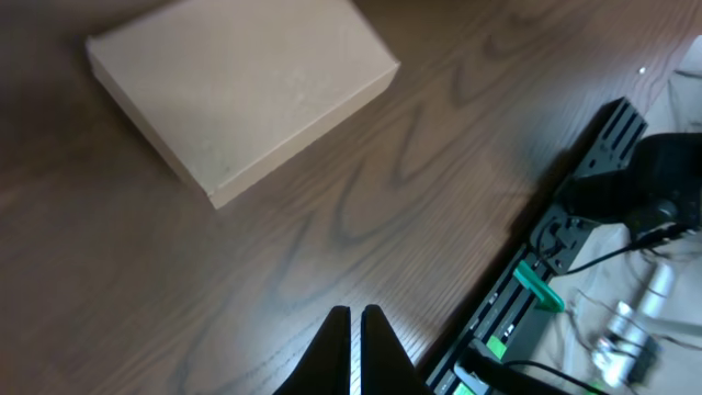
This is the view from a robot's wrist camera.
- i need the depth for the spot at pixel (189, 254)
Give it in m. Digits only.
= 0.338
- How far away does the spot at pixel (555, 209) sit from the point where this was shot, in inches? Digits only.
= 17.6
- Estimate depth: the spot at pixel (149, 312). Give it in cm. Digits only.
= 32.1
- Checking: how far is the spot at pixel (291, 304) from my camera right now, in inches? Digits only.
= 14.2
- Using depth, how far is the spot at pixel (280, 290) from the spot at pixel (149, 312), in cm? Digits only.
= 11.8
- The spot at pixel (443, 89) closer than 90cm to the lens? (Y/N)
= Y
